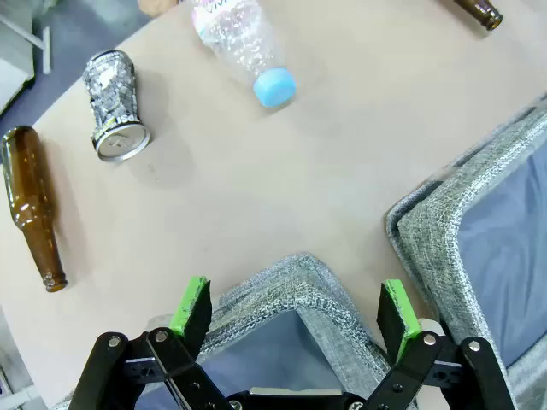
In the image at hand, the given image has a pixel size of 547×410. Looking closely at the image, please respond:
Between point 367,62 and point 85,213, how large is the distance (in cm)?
31.3

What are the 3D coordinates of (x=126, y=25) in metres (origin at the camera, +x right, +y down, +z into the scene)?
(-0.708, -0.886, 1.186)

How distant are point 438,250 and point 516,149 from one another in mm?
70

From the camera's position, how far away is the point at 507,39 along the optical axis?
0.749 feet

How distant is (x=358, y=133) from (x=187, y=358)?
21.5cm

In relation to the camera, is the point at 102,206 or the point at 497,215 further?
the point at 102,206

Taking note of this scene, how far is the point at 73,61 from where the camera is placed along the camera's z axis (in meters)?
1.224

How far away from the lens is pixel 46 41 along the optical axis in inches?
50.58

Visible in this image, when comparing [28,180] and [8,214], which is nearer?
[28,180]

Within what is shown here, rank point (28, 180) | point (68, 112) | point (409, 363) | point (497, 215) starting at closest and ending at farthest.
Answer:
point (409, 363), point (497, 215), point (28, 180), point (68, 112)

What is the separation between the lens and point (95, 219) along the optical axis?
0.914 ft

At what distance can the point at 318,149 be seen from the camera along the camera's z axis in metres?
0.250

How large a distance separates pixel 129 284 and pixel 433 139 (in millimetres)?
303

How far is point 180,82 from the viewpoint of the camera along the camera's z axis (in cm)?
27.7

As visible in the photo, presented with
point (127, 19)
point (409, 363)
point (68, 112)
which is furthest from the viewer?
point (127, 19)

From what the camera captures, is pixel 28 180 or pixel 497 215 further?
pixel 28 180

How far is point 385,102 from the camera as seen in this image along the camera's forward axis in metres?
0.244

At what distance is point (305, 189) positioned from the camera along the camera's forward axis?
0.814 ft

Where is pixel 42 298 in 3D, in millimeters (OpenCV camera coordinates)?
(-274, 105, 284)

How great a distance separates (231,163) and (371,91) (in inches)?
5.39

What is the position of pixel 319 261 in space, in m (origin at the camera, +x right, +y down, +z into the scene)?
(0.036, 0.041, 0.239)

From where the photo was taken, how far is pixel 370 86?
9.74 inches

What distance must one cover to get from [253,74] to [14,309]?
41.4 cm
